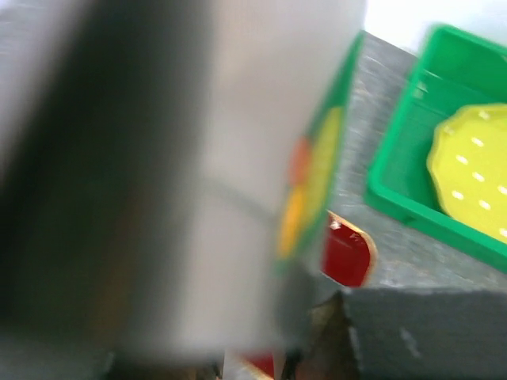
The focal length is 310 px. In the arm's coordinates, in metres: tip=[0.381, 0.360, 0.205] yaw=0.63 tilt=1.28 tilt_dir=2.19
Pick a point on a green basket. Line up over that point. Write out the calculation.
Green basket: pixel (460, 70)
Spot straight below the gripper: (243, 282)
Error right in the picture ≈ 0.278 m
Error up in the picture ≈ 0.256 m
Picture right, in the arm's axes = (cos(yaw), sin(yaw)) = (cos(0.63), sin(0.63)) = (0.808, 0.589)
Picture up, in the arm's axes = (-sin(yaw), cos(yaw)) = (-0.589, 0.808)
Move = error right * picture right + error up * picture up = 0.278 * (0.808, 0.589) + 0.256 * (-0.589, 0.808) = (0.074, 0.371) m
New position = tip + move = (0.381, 0.360) + (0.074, 0.371) = (0.455, 0.731) m
Distance to move = sqrt(0.074^2 + 0.371^2) = 0.378 m
Lined up to begin with (within 0.02 m)? 0.378 >= 0.02, so no
